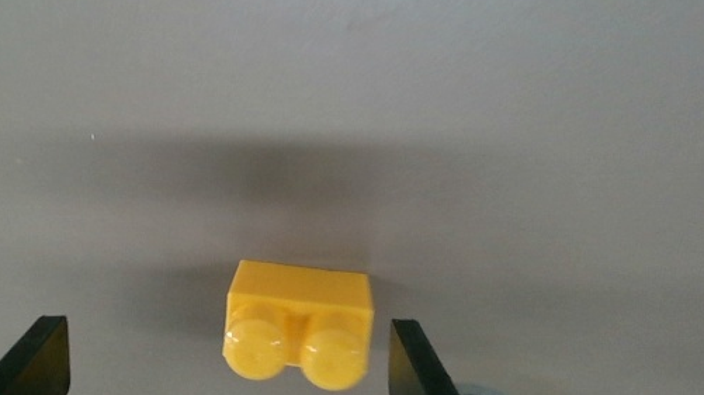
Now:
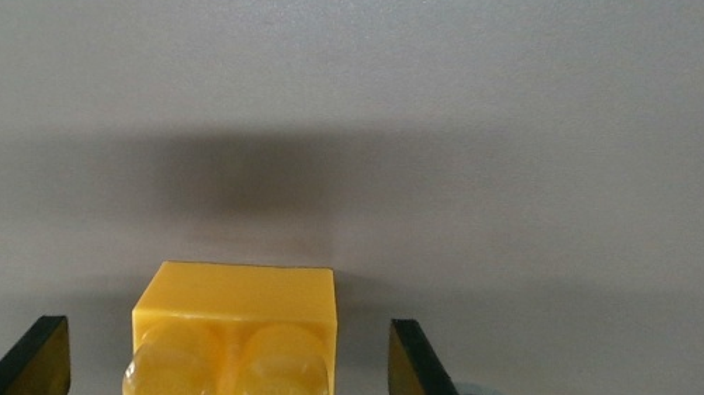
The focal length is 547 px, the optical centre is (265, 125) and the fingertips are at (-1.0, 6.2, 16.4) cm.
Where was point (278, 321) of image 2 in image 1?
[329, 306]
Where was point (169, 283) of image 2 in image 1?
[249, 275]
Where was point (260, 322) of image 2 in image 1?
[316, 307]
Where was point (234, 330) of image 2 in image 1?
[299, 312]
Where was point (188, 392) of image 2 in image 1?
[269, 353]
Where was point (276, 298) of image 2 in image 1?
[327, 291]
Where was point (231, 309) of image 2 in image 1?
[295, 297]
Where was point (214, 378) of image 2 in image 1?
[285, 345]
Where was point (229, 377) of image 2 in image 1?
[296, 345]
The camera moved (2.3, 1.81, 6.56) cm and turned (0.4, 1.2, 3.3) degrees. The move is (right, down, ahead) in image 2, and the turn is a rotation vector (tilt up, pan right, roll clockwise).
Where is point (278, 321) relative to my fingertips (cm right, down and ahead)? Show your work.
In image 1: (329, 306)
Lens distortion: small
Corrected for the turn = (329, 306) rotated by (-0.4, -1.2, -3.3) degrees = (328, 306)
Disparity in x = 328 - 278 = 50 px
Pixels from centre = 328 - 265 = 63 px
Depth = (focal length · move right - pixels from centre · move ahead) / disparity = (547 · 2.3 - 63 · 6.56) / 50 = (1258.1 - 413.28) / 50 = 844.82 / 50 = 16.9 cm
Right of the camera = (x - centre x) · depth / focal length = (278 - 265) · 16.9 / 547 = 0.4 cm
Down from the camera = (y - centre y) · depth / focal length = (321 - 125) · 16.9 / 547 = 6.1 cm
Offset = (right, down, depth) - fingertips = (0.4, 6.1, 16.9) - (-1.0, 6.2, 16.4) = (1.4, -0.1, 0.5) cm
If I closed now, would that point be between the fingertips? yes
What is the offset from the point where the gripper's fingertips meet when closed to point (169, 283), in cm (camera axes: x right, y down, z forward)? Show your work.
In image 1: (249, 275)
Lens distortion: small
Corrected for the turn = (249, 275) rotated by (-0.4, -1.2, -3.3) degrees = (246, 280)
Disparity in x = 246 - 169 = 77 px
Pixels from centre = 246 - 265 = -19 px
Depth = (focal length · move right - pixels from centre · move ahead) / disparity = (547 · 2.3 - (-19) · 6.56) / 77 = (1258.1 - (-124.64)) / 77 = 1382.74 / 77 = 18.0 cm
Right of the camera = (x - centre x) · depth / focal length = (169 - 265) · 18.0 / 547 = -3.2 cm
Down from the camera = (y - centre y) · depth / focal length = (283 - 125) · 18.0 / 547 = 5.2 cm
Offset = (right, down, depth) - fingertips = (-3.2, 5.2, 18.0) - (-1.0, 6.2, 16.4) = (-2.2, -1.0, 1.6) cm
If I closed now, would that point be between the fingertips? no
